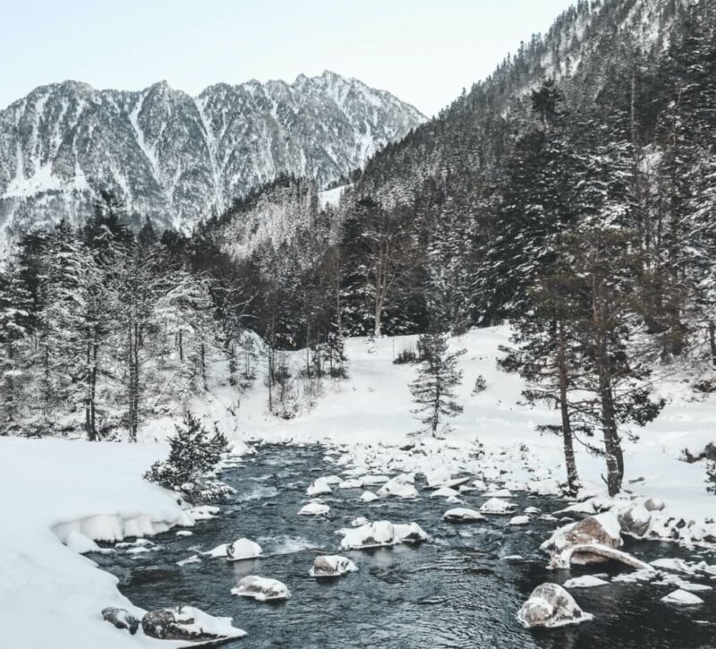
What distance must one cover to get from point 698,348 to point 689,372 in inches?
90.5

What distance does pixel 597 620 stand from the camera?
34.0ft

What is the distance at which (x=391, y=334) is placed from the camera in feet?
190

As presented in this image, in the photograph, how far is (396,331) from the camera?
5816cm

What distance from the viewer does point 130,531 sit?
16.4m

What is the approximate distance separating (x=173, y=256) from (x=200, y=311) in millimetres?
10451

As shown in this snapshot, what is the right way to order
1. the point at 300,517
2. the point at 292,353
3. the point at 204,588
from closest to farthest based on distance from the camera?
1. the point at 204,588
2. the point at 300,517
3. the point at 292,353

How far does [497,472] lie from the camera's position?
80.4ft

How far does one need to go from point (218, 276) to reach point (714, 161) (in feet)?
146

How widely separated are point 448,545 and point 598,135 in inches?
2379

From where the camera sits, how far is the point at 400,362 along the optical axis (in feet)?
157

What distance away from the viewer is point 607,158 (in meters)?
43.5

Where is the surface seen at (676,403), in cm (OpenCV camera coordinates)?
(1773, 439, 2947)

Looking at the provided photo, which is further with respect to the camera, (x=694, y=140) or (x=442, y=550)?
(x=694, y=140)

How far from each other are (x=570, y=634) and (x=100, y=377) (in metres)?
38.5

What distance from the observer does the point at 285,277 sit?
6406cm

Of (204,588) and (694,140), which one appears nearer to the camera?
(204,588)

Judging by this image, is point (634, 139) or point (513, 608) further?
point (634, 139)

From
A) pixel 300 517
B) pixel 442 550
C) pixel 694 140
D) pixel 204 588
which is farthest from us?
pixel 694 140

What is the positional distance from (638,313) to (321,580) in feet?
45.1

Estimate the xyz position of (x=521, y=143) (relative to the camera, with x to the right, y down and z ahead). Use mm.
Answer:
(14923, -16518, 48312)

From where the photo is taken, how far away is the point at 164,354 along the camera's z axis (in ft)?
128

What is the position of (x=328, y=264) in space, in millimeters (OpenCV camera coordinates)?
(-3158, -6510, 57406)
